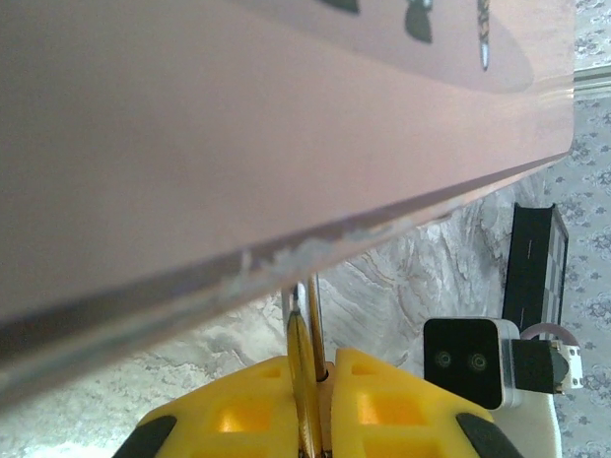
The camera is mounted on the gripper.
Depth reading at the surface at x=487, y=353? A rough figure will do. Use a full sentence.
From where the picture was taken, the surface at x=487, y=353 is about 17 centimeters away.
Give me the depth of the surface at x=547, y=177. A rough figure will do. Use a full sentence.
The surface at x=547, y=177 has a depth from the camera of 70 centimeters.
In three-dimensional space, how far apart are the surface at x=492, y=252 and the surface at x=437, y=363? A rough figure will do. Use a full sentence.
Taking depth into account, the surface at x=492, y=252 and the surface at x=437, y=363 are 27 centimeters apart.
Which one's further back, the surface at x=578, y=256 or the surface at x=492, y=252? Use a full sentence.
Comparing how far the surface at x=578, y=256 and the surface at x=492, y=252 are from the camera, the farther is the surface at x=578, y=256.
